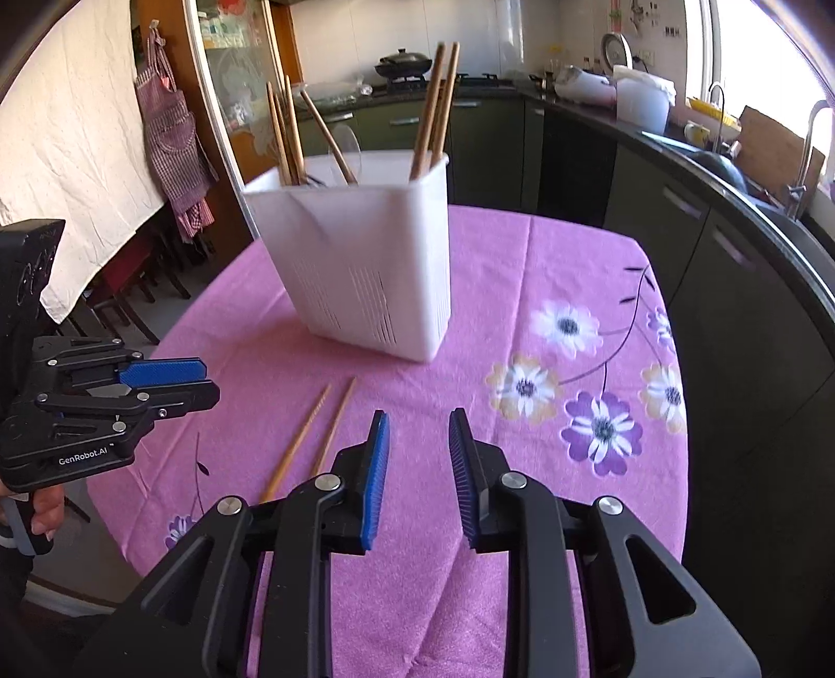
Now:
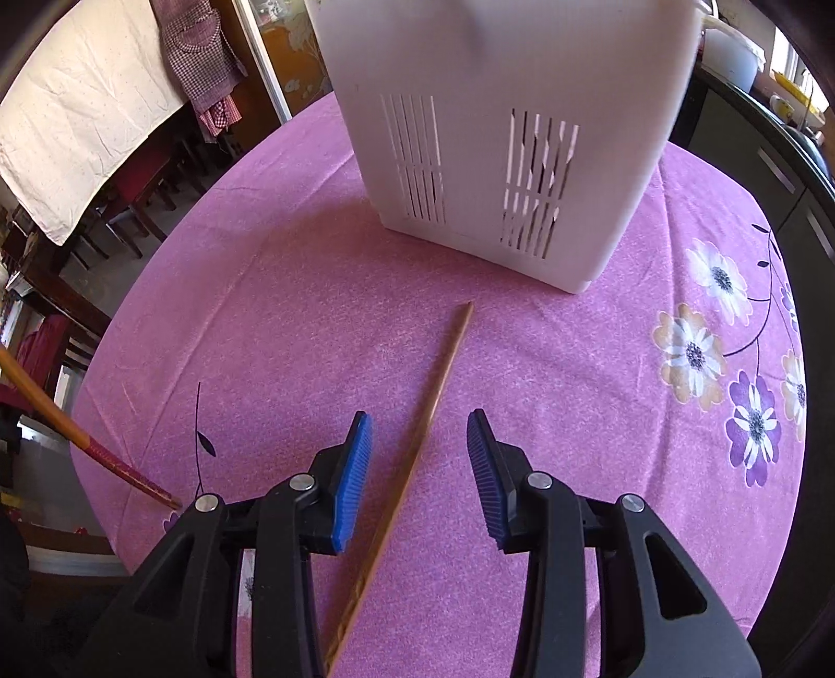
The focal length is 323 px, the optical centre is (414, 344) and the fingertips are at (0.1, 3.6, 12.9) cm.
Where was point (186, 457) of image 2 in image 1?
[189, 480]
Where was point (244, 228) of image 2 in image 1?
[225, 334]
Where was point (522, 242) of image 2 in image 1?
[381, 335]
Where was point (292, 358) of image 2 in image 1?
[257, 413]
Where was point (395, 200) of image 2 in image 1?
[312, 317]
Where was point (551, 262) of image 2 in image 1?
[401, 346]
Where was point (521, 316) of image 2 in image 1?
[389, 380]
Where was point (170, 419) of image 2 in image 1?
[177, 456]
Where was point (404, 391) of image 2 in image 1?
[318, 428]
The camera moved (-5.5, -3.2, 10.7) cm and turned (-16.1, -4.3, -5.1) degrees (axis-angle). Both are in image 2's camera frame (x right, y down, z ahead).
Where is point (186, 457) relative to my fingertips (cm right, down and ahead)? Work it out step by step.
Match in image 1: (189, 480)
Lens distortion: too large to triangulate
Estimated depth ≈ 14.7 cm
Right of the camera ≈ -13.6 cm
Down from the camera ≈ 6.7 cm
Offset = (right, down, depth) - fingertips = (-13.6, 6.7, 14.7) - (0.1, 3.6, 12.9) = (-13.7, 3.1, 1.8) cm
Between the fingers? no
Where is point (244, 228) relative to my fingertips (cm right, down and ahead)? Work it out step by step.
Match in image 1: (225, 334)
Lens distortion: too large to triangulate
Estimated depth ≈ 22.0 cm
Right of the camera ≈ -13.6 cm
Down from the camera ≈ -9.3 cm
Offset = (right, down, depth) - fingertips = (-13.6, -9.3, 22.0) - (0.1, 3.6, 12.9) = (-13.7, -12.9, 9.1) cm
Between the fingers? no
